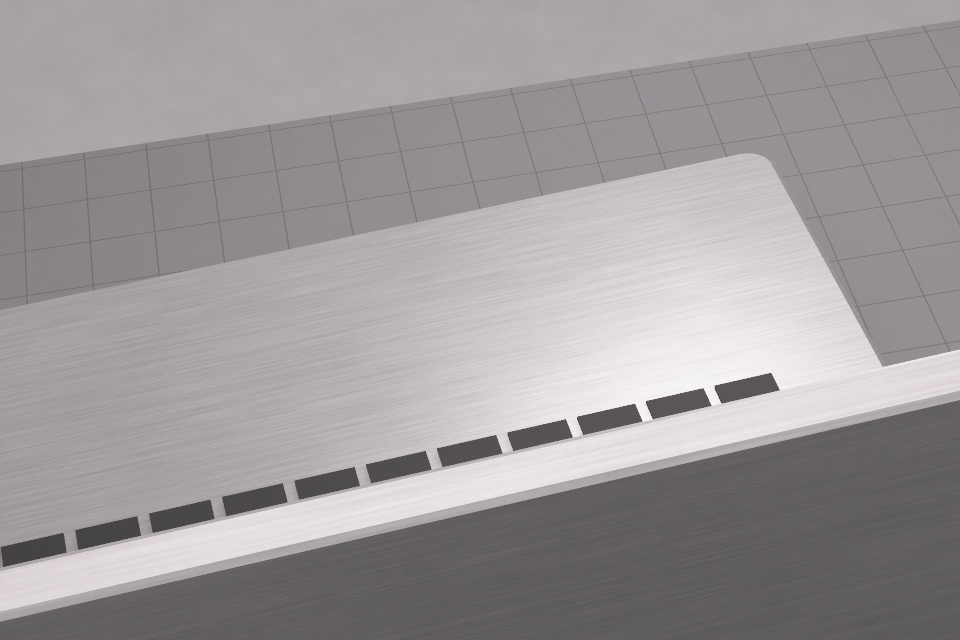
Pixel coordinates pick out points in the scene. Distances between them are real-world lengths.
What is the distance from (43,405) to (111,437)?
0.078ft

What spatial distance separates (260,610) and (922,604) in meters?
0.130

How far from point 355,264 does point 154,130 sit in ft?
3.978

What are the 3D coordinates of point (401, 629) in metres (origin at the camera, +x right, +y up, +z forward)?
(-0.012, -0.047, 0.335)

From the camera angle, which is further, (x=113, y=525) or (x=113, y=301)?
(x=113, y=301)

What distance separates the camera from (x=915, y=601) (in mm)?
382

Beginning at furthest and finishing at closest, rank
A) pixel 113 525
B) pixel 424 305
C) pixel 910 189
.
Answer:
pixel 910 189 → pixel 424 305 → pixel 113 525

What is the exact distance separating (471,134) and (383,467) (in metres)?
0.150

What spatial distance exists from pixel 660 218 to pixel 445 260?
2.50 inches

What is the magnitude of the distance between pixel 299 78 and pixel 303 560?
156.0cm

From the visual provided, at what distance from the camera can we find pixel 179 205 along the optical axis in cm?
66.2

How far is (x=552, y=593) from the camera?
338mm

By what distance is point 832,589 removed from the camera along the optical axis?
1.204ft

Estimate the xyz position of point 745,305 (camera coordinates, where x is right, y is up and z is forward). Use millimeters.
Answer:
(73, 4, 602)

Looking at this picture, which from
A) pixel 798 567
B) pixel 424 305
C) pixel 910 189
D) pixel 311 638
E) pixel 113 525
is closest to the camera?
pixel 311 638

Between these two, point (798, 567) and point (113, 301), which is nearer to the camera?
point (798, 567)

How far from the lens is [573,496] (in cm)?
31.1

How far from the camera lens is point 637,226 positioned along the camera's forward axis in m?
0.627

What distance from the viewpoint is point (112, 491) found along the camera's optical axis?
566mm

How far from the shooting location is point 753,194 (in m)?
0.634

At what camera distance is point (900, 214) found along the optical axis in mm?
643

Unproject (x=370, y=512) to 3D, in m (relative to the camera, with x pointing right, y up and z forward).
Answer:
(-0.015, -0.027, 0.305)
